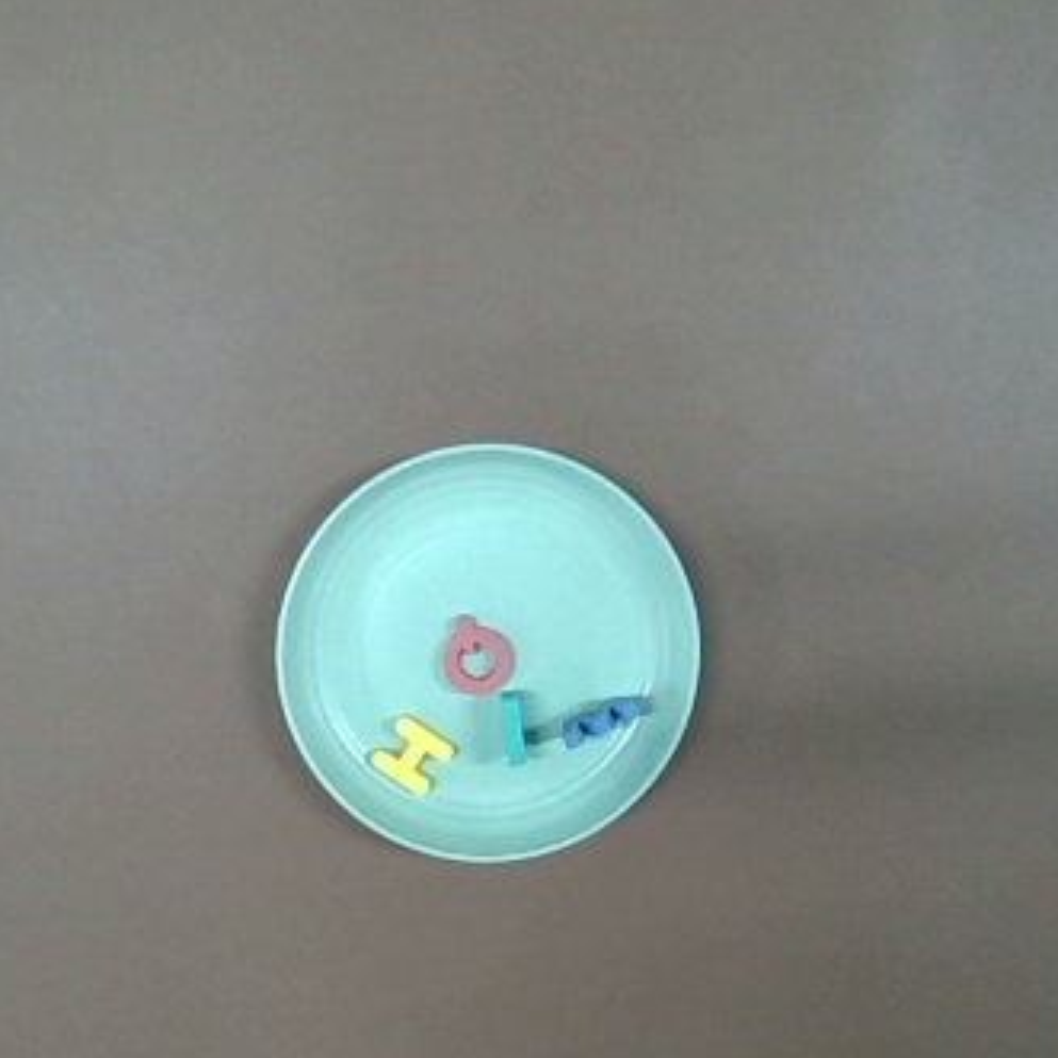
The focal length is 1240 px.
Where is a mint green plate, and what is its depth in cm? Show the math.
Location: (513, 538)
Opposite edges: (279, 653), (698, 653)
Apparent size = 698 - 279 = 419 px
Actual size: about 19.8 cm
Distance = focal length * actual size / apparent size = 1240 * 19.8 / 419 = 58.6 cm
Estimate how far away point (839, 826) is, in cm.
63.0
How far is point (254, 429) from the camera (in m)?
0.590
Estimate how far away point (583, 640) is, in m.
0.607
